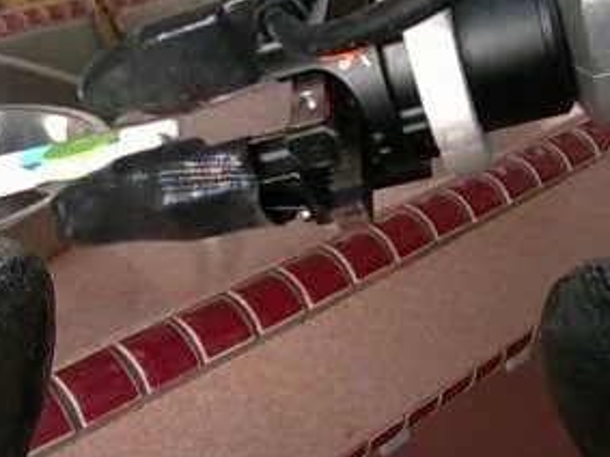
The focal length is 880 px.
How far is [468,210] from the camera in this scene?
12.23 inches

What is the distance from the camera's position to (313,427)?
0.921 ft

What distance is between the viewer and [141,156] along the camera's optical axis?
0.759ft

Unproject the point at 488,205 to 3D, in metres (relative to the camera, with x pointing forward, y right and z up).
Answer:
(0.315, 0.065, 0.008)

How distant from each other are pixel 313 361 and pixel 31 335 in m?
0.18

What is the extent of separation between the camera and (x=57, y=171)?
266mm

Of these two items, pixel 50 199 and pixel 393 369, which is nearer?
pixel 50 199

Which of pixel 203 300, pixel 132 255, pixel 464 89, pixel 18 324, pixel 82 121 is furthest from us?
pixel 82 121

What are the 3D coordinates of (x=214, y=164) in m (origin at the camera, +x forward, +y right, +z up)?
(0.222, -0.023, 0.016)

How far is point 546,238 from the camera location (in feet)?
1.12

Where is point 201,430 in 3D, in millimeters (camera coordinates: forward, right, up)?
(247, -30, -58)

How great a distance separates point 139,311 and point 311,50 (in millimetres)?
108

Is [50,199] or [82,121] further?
[82,121]

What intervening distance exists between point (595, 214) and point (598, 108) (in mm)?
176

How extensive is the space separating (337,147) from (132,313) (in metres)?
0.08

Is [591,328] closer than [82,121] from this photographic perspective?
Yes

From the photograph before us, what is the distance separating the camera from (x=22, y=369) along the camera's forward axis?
0.09 metres

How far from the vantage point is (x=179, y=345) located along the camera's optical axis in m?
0.24

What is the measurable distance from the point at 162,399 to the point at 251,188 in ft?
0.21

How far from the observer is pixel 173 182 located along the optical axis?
22.5 centimetres

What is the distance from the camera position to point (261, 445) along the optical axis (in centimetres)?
26.6

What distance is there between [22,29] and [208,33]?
53.2 centimetres

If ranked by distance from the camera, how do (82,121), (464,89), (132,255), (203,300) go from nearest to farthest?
(464,89) < (203,300) < (132,255) < (82,121)
